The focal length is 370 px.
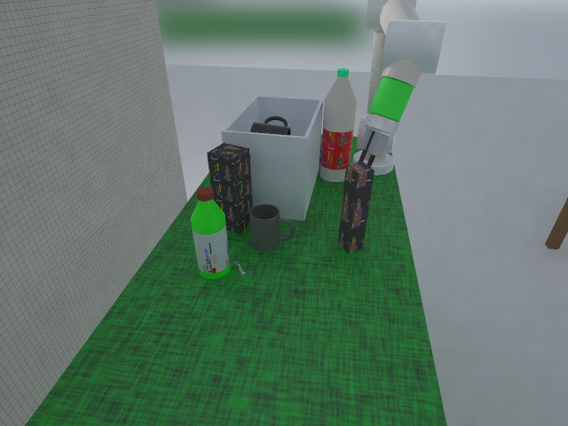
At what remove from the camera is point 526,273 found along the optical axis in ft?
5.535

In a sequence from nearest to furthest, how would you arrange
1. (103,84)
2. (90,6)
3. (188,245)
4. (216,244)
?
1. (216,244)
2. (188,245)
3. (90,6)
4. (103,84)

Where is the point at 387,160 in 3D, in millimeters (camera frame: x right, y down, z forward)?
(322, -165, 1155)

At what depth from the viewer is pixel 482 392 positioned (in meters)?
1.209

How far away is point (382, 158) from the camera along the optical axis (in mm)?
1141

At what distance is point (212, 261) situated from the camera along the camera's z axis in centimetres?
73.3

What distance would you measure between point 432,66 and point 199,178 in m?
1.925

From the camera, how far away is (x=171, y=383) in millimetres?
565

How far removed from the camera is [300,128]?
1112mm

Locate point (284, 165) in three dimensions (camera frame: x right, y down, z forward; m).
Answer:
(0.001, -0.110, 0.862)

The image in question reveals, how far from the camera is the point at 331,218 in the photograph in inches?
37.13

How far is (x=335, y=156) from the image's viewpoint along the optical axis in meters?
1.063

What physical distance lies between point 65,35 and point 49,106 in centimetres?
18.2

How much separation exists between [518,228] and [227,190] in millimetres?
1806

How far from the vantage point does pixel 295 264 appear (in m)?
0.794

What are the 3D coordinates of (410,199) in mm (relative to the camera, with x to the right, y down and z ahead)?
(763, -83, 2236)

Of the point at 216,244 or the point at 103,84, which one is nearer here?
the point at 216,244

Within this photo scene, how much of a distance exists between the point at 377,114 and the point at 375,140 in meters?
0.052

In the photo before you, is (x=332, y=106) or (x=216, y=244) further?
(x=332, y=106)

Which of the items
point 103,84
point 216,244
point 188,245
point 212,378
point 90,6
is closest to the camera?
point 212,378

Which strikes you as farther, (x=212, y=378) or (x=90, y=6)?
(x=90, y=6)

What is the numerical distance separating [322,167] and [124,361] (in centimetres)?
73.6

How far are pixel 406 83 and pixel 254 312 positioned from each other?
53.8 cm
